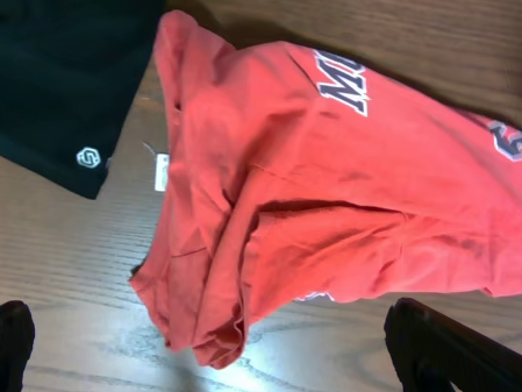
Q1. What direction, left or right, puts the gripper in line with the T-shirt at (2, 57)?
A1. left

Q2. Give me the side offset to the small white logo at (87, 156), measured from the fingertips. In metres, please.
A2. 0.103 m left

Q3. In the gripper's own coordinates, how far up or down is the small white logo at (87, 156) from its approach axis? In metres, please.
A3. 0.045 m down

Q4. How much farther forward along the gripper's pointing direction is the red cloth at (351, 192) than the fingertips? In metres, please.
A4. 0.206 m

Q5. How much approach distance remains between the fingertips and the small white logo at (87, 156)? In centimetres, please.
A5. 22.4 cm

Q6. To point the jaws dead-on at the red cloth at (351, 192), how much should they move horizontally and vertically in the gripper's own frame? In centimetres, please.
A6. 11.6 cm right and 6.9 cm down

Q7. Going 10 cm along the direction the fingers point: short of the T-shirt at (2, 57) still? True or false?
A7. true

